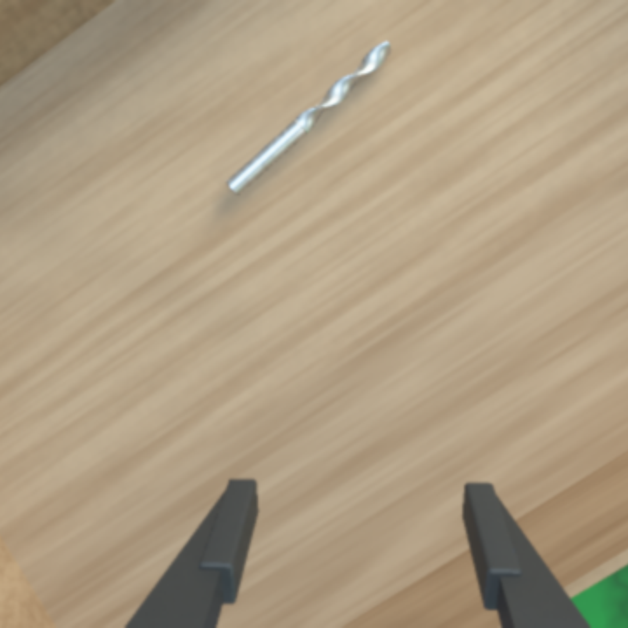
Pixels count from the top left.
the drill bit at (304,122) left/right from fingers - 1.8 cm left.
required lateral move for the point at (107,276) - Left.
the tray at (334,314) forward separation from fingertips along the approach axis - 5.6 cm.
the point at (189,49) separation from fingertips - 14.2 cm.
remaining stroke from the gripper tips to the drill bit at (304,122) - 7.2 cm.
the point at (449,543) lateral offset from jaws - 2.7 cm right.
